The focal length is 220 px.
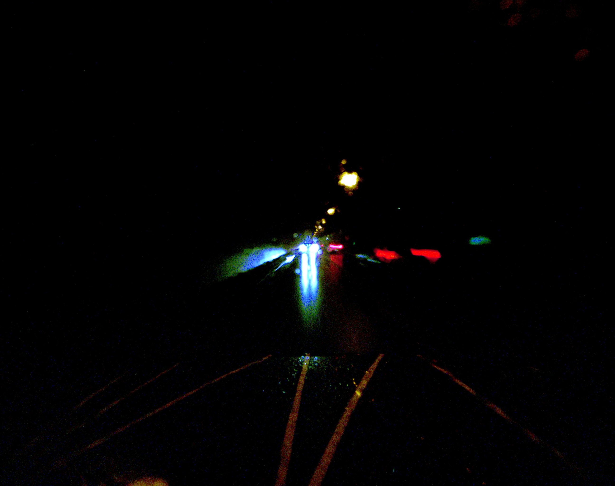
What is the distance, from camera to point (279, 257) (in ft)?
75.0

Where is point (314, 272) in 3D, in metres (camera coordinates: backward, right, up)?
(-12.08, 0.35, -1.48)

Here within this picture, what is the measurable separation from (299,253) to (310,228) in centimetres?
1962

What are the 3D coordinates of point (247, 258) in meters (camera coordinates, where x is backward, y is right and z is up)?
(-11.53, -3.29, -0.71)

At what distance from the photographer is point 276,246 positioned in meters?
22.0

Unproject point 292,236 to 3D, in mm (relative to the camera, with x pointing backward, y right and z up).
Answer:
(-41901, -3151, 1647)

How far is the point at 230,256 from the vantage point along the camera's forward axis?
9.28 meters

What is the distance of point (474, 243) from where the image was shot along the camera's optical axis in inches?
360

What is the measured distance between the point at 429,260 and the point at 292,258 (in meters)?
19.4

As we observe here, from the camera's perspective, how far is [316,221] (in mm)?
34685

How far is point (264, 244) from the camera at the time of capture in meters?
16.4

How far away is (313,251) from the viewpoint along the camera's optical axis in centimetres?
3766

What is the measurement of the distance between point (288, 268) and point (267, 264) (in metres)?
2.08

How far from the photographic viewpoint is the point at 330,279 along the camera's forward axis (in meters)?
9.64

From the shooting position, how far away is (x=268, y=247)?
17660mm
